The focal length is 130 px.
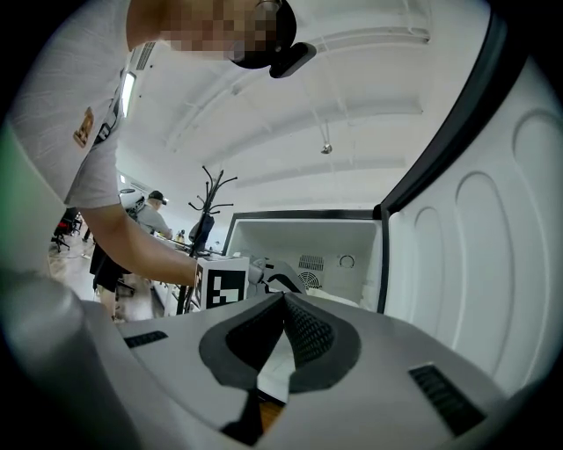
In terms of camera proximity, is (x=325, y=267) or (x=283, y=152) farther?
(x=283, y=152)

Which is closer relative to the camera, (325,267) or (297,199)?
(325,267)

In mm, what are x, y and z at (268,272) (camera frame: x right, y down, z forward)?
(-25, 84, 224)

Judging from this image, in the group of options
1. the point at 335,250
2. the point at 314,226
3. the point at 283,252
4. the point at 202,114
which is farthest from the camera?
the point at 202,114

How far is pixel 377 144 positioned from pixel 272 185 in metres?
3.621

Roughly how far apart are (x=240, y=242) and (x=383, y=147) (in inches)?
152.92

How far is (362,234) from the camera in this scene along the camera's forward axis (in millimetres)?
294

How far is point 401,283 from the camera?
0.413ft

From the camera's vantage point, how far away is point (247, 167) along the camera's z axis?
4255 millimetres

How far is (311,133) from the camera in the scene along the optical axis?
278.6 centimetres

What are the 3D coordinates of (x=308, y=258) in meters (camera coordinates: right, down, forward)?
(0.097, 0.135, 0.499)

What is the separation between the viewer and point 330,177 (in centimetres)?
392.8

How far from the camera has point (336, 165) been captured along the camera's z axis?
3526 millimetres

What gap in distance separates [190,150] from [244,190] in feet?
8.461

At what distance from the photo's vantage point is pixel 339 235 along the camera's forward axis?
0.349 meters

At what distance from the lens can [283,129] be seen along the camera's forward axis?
283.9cm

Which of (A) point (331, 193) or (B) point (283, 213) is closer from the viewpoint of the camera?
(B) point (283, 213)

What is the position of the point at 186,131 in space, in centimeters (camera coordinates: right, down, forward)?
(-272.7, -260.7, 279.1)

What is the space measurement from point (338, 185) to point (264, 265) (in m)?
4.573

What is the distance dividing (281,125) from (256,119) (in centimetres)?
60.3

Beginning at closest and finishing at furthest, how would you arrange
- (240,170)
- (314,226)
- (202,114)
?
(314,226) → (202,114) → (240,170)

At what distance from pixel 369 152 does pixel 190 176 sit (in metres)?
5.984

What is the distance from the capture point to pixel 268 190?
202.93 inches
